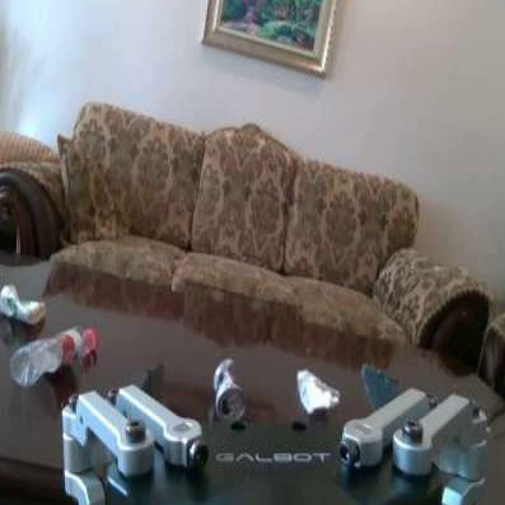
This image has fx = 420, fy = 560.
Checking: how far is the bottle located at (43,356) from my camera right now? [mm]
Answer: Approximately 739mm.
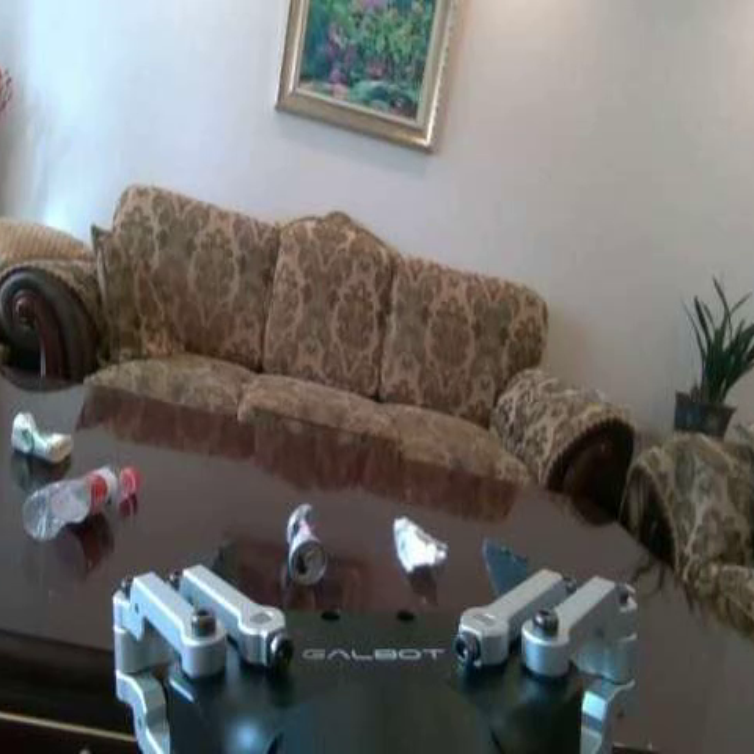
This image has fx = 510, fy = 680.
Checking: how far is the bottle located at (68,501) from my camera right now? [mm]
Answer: Approximately 710mm.
